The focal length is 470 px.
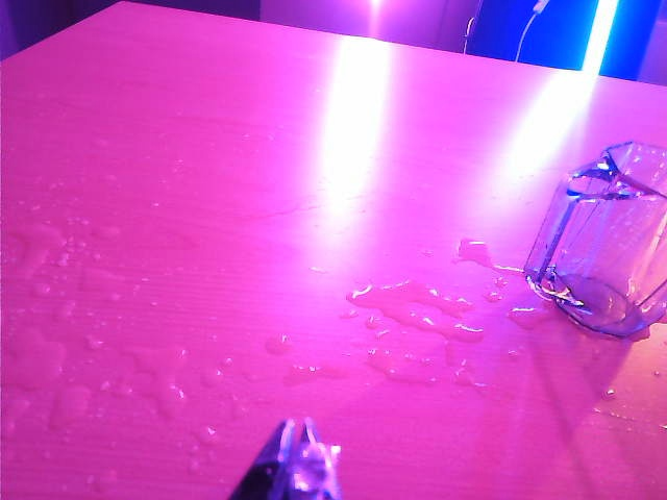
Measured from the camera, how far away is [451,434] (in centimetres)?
23.7

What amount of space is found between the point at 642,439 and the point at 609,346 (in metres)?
0.066

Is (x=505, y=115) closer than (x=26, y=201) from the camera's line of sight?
No

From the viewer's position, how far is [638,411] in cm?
26.5

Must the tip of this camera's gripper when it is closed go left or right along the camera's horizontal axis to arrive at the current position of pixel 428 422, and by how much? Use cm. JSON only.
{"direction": "right", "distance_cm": 5.3}

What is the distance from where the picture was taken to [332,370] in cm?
25.8

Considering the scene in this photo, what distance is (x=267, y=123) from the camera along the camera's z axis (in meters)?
0.498

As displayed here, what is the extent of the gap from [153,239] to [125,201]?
52 millimetres

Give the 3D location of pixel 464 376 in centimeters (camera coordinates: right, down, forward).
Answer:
(6.9, 7.1, 26.7)

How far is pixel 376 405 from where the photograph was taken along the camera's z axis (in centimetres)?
24.5

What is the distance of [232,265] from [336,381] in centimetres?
11.1

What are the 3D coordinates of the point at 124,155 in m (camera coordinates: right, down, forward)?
(-0.186, -0.082, 0.405)

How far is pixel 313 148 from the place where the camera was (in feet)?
1.528

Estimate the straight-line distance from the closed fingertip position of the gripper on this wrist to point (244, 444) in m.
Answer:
0.138

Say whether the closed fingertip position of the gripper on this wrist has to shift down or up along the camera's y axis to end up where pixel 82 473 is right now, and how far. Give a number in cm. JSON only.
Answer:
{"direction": "down", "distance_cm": 5.5}

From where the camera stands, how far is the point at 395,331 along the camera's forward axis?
0.941ft

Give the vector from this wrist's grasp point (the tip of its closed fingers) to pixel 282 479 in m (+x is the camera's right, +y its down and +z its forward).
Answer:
(-0.001, 0.002, -0.013)

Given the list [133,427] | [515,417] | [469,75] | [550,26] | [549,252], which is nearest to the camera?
[133,427]

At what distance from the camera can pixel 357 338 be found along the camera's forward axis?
10.97 inches

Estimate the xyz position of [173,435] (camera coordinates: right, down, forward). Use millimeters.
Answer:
(-77, 84, 217)

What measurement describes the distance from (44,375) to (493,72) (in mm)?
747

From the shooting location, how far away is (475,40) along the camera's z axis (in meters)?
1.391

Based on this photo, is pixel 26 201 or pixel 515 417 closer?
pixel 515 417

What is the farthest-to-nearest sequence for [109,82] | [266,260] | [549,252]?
1. [109,82]
2. [266,260]
3. [549,252]

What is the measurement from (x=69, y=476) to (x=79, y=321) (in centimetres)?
9.0

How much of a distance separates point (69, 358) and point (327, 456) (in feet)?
0.458
